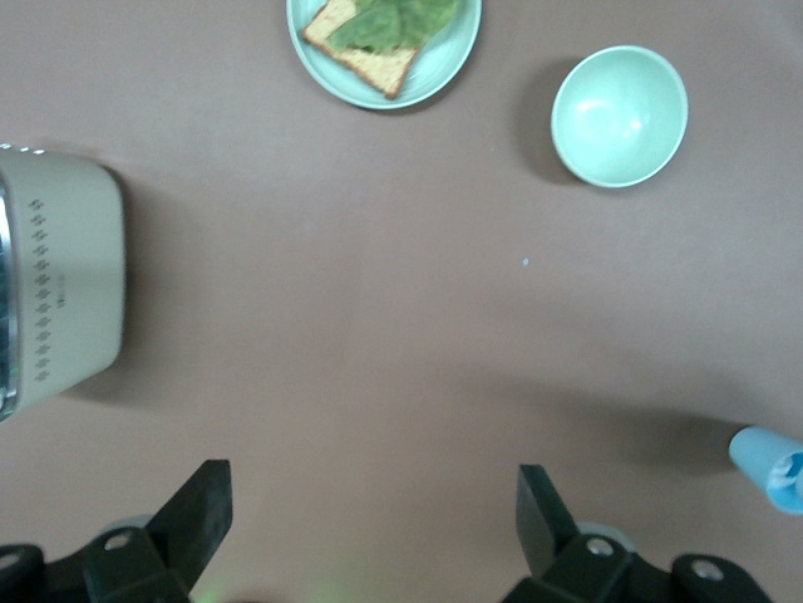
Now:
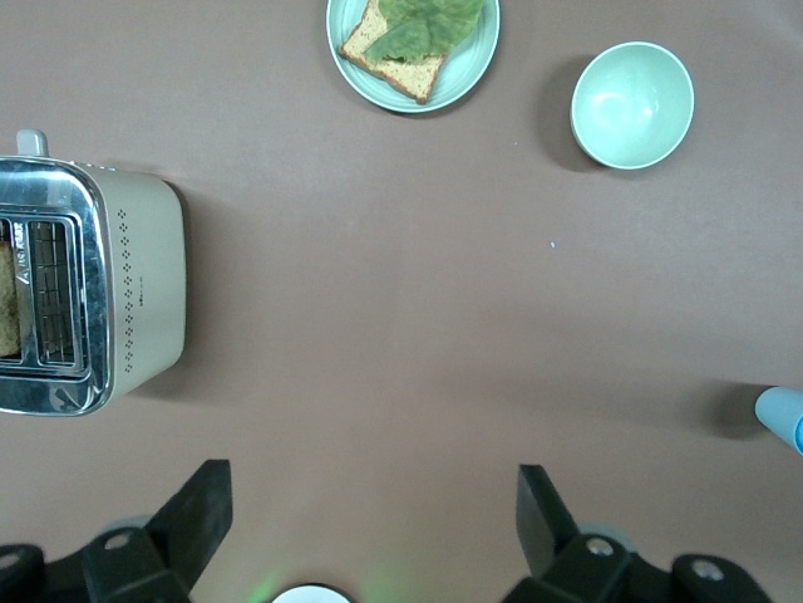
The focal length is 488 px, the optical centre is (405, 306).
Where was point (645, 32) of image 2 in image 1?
[640, 35]
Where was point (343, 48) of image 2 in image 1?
[305, 31]
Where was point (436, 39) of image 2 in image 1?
[408, 28]
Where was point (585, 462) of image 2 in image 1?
hidden
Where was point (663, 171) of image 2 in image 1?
[649, 189]
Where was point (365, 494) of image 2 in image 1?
[312, 513]
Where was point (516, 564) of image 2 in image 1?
[468, 594]
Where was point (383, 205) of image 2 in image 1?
[343, 207]
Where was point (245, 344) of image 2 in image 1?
[189, 349]
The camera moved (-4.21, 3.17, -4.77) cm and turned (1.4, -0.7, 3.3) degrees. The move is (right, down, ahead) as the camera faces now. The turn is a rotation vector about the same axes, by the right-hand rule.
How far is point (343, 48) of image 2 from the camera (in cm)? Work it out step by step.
In image 1: (305, 31)
Lens distortion: small
Corrected for the turn = (305, 31) rotated by (-1.4, 0.7, -3.3) degrees = (297, 53)
Shift in x = 297 - 343 = -46 px
Pixels from centre = 297 - 405 = -108 px
Depth = (focal length * move right - pixels from centre * move ahead) / shift = (488 * (-4.21) - (-108) * (-4.77)) / (-46) = (-2054.48 - 515.16) / (-46) = -2569.64 / (-46) = 55.9 cm
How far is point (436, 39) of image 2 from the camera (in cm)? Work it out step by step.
In image 1: (408, 28)
Lens distortion: small
Corrected for the turn = (408, 28) rotated by (-1.4, 0.7, -3.3) degrees = (398, 44)
Shift in x = 398 - 436 = -38 px
Pixels from centre = 398 - 405 = -7 px
Depth = (focal length * move right - pixels from centre * move ahead) / shift = (488 * (-4.21) - (-7) * (-4.77)) / (-38) = (-2054.48 - 33.39) / (-38) = -2087.87 / (-38) = 54.9 cm
